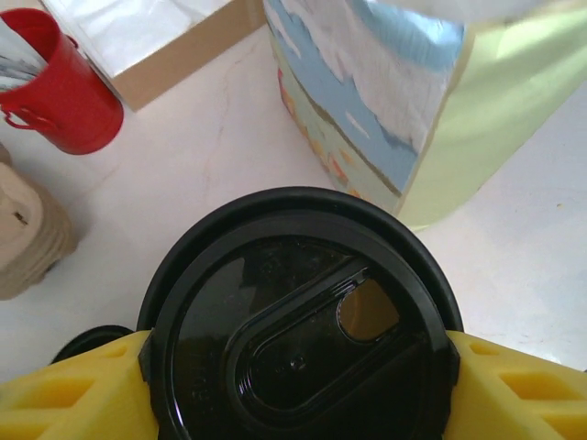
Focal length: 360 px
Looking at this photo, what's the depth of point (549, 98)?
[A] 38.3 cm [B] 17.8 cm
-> B
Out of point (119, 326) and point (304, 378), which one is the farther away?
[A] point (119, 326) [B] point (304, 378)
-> A
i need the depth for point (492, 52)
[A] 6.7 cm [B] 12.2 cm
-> B
